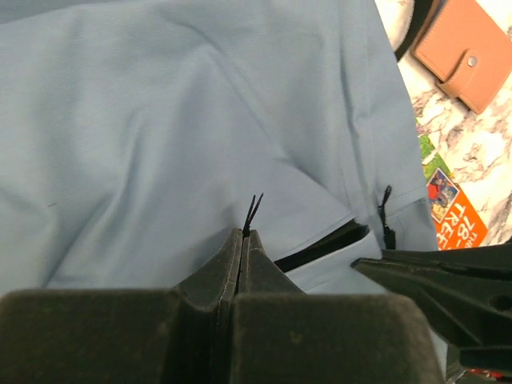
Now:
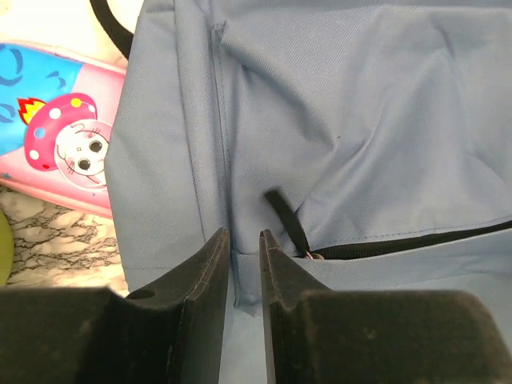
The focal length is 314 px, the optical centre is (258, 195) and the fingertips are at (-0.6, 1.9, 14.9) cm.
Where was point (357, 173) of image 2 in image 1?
[119, 235]
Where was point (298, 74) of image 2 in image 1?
out of view
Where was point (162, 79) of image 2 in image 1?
out of view
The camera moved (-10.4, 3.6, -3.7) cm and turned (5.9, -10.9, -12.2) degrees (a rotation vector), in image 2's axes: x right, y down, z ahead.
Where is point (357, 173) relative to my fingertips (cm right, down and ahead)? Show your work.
Match in image 1: (119, 235)
Lens distortion: small
With the camera's turn undone = (119, 235) rotated by (-5.9, 10.9, 12.2) degrees = (176, 242)
Shift in x = 176 − 357 = -181 px
Pixels from centre = 176 − 258 = -82 px
Depth = (focal length × move right − pixels from centre × move ahead) ÷ shift = (314 × (-10.4) − (-82) × (-3.7)) ÷ (-181) = (-3265.6 − 303.4) ÷ (-181) = -3569 ÷ (-181) = 19.7 cm
Right of the camera = (x − centre x) × depth ÷ focal length = (357 − 258) × 19.7 ÷ 314 = 6.2 cm
Down from the camera = (y − centre y) × depth ÷ focal length = (173 − 195) × 19.7 ÷ 314 = -1.4 cm
From the fingertips = (right, down, depth) − fingertips = (6.2, -1.4, 19.7) − (-0.6, 1.9, 14.9) = (6.8, -3.3, 4.8) cm
Between the fingers? no
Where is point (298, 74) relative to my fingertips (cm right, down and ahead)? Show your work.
Match in image 1: out of view, so can't triangulate
Estimated depth ≈ 17.7 cm
Right of the camera = (x − centre x) × depth ÷ focal length = (298 − 258) × 17.7 ÷ 314 = 2.3 cm
Down from the camera = (y − centre y) × depth ÷ focal length = (74 − 195) × 17.7 ÷ 314 = -6.8 cm
From the fingertips = (right, down, depth) − fingertips = (2.3, -6.8, 17.7) − (-0.6, 1.9, 14.9) = (2.9, -8.7, 2.8) cm
Between the fingers? no
